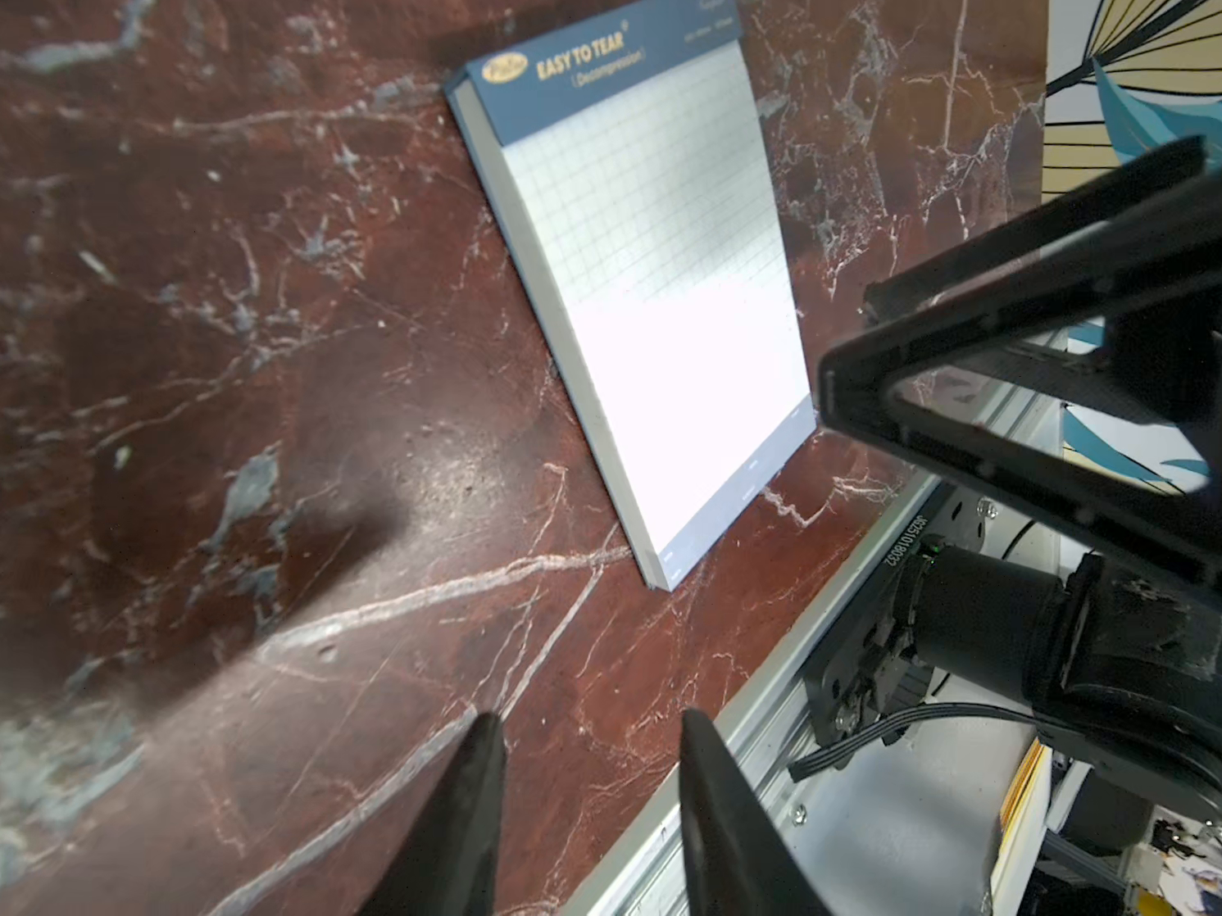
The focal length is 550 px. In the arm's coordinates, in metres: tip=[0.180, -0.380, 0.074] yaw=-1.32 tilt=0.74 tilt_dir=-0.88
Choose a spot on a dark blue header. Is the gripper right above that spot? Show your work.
Dark blue header: at (538, 81)
Where the gripper would land: (437, 600)
Error right in the image: about 0.022 m
Error up in the image: about 0.115 m
Image right, in the arm's axes = (cos(yaw), sin(yaw)) = (cos(-1.32), sin(-1.32)) = (0.248, -0.969)
Image up, in the arm's axes = (-sin(yaw), cos(yaw)) = (0.969, 0.248)
Move = error right * image right + error up * image up = 0.022 * (0.248, -0.969) + 0.115 * (0.969, 0.248) = (0.117, 0.007) m
New position = tip + move = (0.180, -0.380) + (0.117, 0.007) = (0.297, -0.373) m
Distance to move = sqrt(0.117^2 + 0.007^2) = 0.117 m
Lined up (within 0.02 m)? 0.117 >= 0.02, so no
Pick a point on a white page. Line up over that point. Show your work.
White page: at (642, 180)
Where the gripper would land: (437, 600)
Error right in the image: about 0.057 m
Error up in the image: about 0.100 m
Image right, in the arm's axes = (cos(yaw), sin(yaw)) = (cos(-1.32), sin(-1.32)) = (0.248, -0.969)
Image up, in the arm's axes = (-sin(yaw), cos(yaw)) = (0.969, 0.248)
Move = error right * image right + error up * image up = 0.057 * (0.248, -0.969) + 0.100 * (0.969, 0.248) = (0.111, -0.030) m
New position = tip + move = (0.180, -0.380) + (0.111, -0.030) = (0.291, -0.410) m
Distance to move = sqrt(0.111^2 + (-0.030)^2) = 0.115 m
Lined up already (within 0.02 m)? 0.115 >= 0.02, so no
